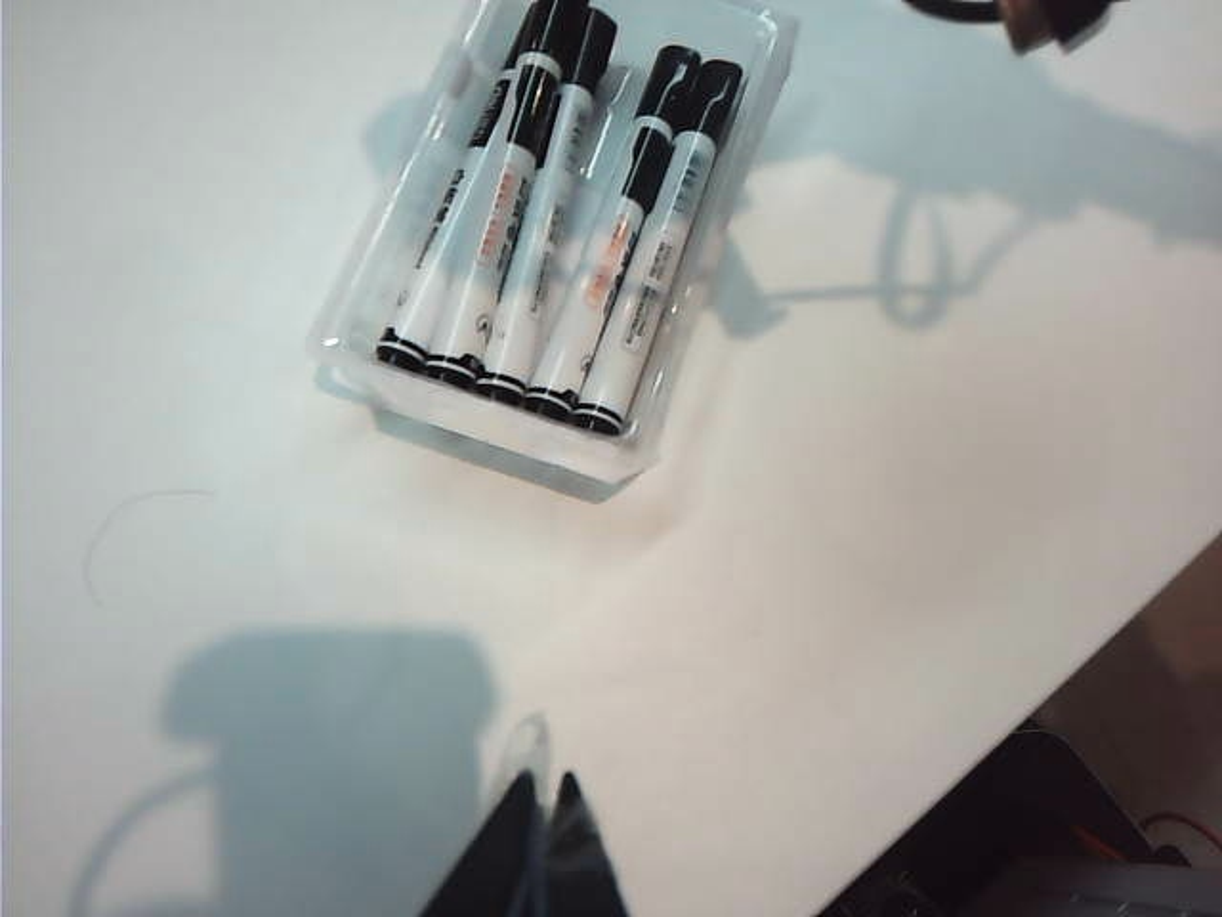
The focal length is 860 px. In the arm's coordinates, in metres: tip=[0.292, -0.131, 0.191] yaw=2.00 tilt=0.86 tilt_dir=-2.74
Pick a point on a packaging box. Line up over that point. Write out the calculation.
Packaging box: pixel (711, 247)
Going straight down, the gripper lands at: (569, 789)
Error right in the picture ~ 0.040 m
Error up in the picture ~ 0.174 m
Picture right, in the arm's axes = (cos(yaw), sin(yaw)) = (cos(2.00), sin(2.00)) = (-0.416, 0.909)
Picture up, in the arm's axes = (-sin(yaw), cos(yaw)) = (-0.909, -0.416)
Move = error right * picture right + error up * picture up = 0.040 * (-0.416, 0.909) + 0.174 * (-0.909, -0.416) = (-0.175, -0.036) m
Target = tip + move = (0.292, -0.131) + (-0.175, -0.036) = (0.117, -0.167) m
Distance to move = sqrt((-0.175)**2 + (-0.036)**2) = 0.179 m
Lined up before moving (within 0.02 m)? 0.179 >= 0.02, so no
